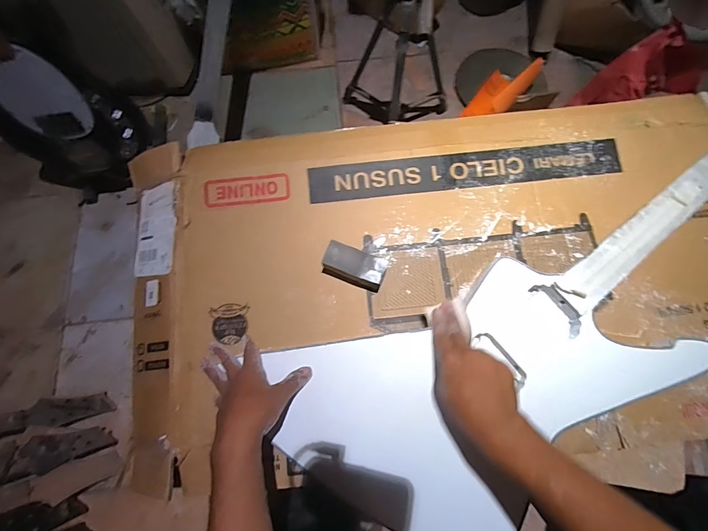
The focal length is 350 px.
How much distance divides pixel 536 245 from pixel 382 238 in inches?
9.47

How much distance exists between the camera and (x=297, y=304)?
0.529 m

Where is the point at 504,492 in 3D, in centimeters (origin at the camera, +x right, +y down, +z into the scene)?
(18.1, 27.4, 42.5)

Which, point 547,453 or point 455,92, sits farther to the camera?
point 455,92

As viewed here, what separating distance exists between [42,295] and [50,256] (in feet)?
0.381

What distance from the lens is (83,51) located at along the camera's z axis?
80.3cm

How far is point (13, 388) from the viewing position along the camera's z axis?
90.2cm

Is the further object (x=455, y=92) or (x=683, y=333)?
(x=455, y=92)

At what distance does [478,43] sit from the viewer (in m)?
1.260

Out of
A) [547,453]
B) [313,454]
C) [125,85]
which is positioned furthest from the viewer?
[125,85]

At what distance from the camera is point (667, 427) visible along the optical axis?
48.4 centimetres

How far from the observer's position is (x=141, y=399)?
0.523 m

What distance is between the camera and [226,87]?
3.751 feet

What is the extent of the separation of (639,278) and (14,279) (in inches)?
58.48

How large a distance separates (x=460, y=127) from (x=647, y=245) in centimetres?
32.2

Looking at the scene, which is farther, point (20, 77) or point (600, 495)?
point (20, 77)

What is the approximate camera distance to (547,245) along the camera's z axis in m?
0.548

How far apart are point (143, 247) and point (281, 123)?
0.681m

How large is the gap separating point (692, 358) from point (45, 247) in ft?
4.877

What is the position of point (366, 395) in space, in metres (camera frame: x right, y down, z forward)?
(0.017, 0.174, 0.472)

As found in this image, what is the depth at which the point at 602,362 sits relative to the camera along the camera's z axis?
1.544ft

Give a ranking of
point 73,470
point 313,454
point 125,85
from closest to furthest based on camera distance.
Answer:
point 313,454
point 73,470
point 125,85

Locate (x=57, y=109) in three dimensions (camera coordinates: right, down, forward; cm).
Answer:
(-66.9, -35.1, 79.4)
